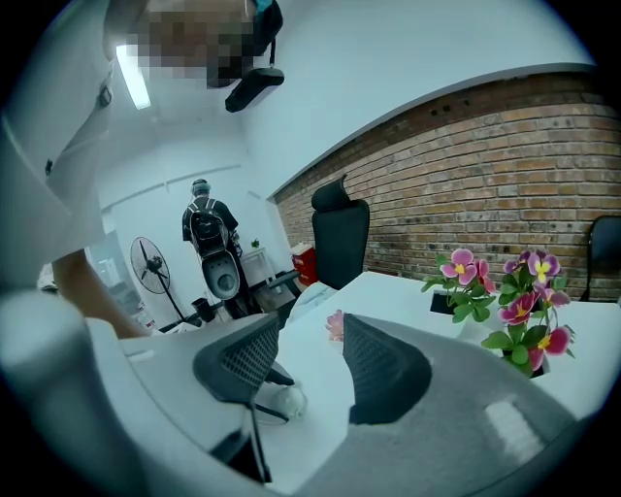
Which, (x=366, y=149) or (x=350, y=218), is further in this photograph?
(x=366, y=149)

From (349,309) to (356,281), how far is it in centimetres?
13.5

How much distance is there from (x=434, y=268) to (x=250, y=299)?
5.690 ft

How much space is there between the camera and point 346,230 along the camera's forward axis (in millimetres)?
757

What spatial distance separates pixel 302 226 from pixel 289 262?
3.033ft

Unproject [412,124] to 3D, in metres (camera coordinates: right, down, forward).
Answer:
(0.578, -0.670, 0.584)

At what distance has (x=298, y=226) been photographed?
2045 millimetres

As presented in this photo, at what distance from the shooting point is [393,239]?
38.63 inches

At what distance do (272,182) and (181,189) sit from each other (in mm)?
1402

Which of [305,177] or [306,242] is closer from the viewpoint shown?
[305,177]

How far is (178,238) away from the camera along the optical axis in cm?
173.0

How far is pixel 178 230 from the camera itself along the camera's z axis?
172.7cm

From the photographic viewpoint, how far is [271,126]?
1409mm

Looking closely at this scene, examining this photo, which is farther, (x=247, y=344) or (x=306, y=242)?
(x=306, y=242)

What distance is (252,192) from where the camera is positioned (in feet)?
7.40

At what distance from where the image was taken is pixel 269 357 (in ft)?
0.29

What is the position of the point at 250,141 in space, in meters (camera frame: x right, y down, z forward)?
(-0.930, -1.628, 1.953)
